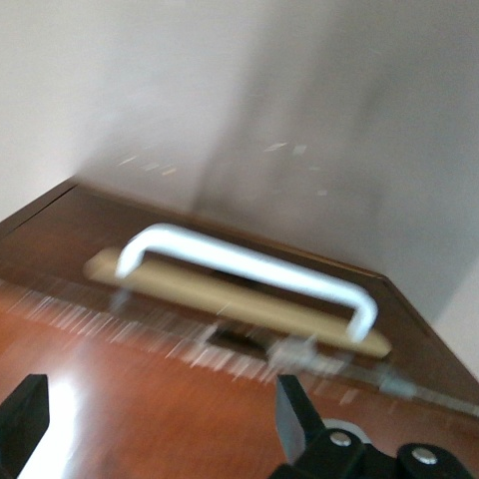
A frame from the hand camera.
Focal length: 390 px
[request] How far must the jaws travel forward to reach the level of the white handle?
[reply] 68 millimeters
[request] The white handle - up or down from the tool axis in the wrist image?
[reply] Up
